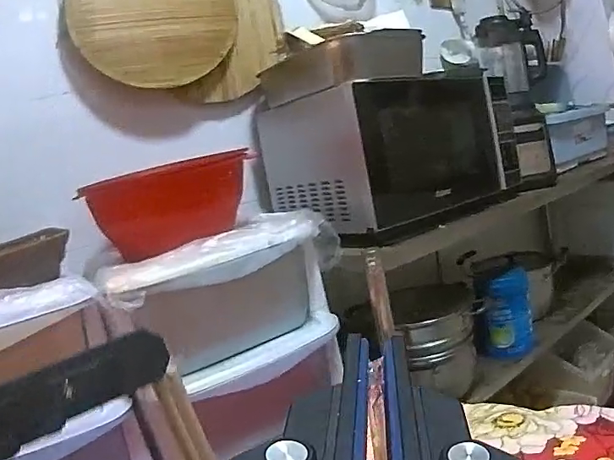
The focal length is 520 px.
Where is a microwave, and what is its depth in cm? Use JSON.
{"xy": [386, 159], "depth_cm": 88.9}
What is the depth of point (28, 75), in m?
0.79
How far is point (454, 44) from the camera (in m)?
1.51
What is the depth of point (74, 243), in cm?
85.7
